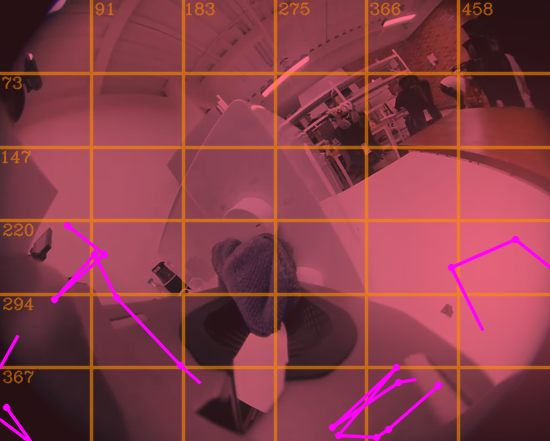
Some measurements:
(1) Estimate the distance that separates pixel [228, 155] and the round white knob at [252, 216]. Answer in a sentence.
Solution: The Euclidean distance from pixel [228, 155] to the round white knob at [252, 216] measures 47 millimeters.
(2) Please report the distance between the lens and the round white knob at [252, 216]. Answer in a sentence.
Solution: The round white knob at [252, 216] appears at a camera distance of 94 millimeters.
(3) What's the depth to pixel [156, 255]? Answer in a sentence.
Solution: Pixel [156, 255] is at a depth of 554 millimeters.
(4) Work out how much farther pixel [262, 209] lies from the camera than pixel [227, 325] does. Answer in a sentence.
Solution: Pixel [262, 209] is more remote from the camera than pixel [227, 325] by 32 millimeters.
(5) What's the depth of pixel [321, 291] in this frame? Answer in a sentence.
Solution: Pixel [321, 291] appears at a camera distance of 82 millimeters.
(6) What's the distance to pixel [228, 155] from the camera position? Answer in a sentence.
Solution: Pixel [228, 155] has a depth from the camera of 85 millimeters.
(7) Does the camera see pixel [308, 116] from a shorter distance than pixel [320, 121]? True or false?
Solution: False.
